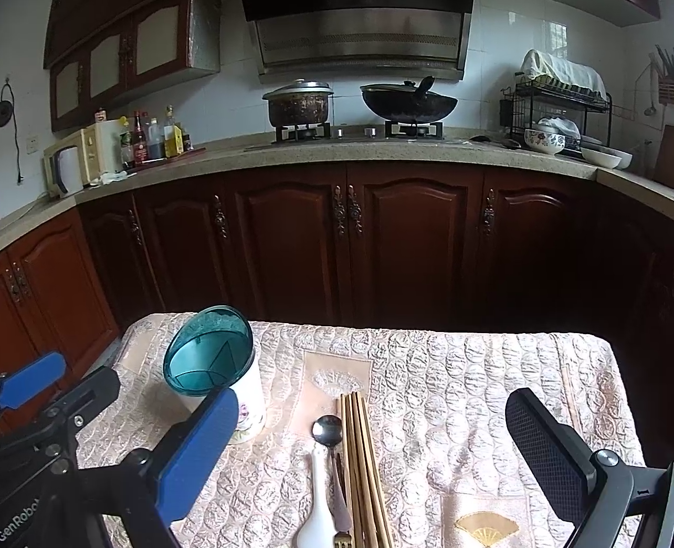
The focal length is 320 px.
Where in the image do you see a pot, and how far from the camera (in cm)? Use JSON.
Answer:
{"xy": [297, 104], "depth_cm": 97.3}

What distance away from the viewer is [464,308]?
1041 millimetres

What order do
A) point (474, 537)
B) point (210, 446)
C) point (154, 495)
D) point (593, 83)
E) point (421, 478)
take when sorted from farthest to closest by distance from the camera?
point (593, 83)
point (421, 478)
point (474, 537)
point (210, 446)
point (154, 495)

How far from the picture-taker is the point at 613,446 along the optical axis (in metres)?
0.246

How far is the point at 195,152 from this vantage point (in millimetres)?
1280

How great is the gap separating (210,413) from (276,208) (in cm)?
93.2

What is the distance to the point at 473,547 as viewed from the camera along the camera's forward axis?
0.212 metres

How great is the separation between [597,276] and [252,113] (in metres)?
1.550

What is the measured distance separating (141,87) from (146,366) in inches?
53.50

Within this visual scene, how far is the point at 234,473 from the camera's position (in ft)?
1.062

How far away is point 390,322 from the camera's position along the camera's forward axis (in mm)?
1113

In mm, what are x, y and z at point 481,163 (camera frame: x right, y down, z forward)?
(397, -317, 807)

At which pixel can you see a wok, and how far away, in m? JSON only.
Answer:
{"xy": [409, 101], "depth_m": 0.899}

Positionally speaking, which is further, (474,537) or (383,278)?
(383,278)

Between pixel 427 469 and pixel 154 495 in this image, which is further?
pixel 427 469

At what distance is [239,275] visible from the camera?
1.113m

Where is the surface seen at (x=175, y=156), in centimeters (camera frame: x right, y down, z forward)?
(-72.8, -52.4, 124.6)

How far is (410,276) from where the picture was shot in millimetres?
1020

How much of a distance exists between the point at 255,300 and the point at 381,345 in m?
0.791

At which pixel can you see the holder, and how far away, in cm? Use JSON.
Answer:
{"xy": [245, 396], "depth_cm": 34.3}
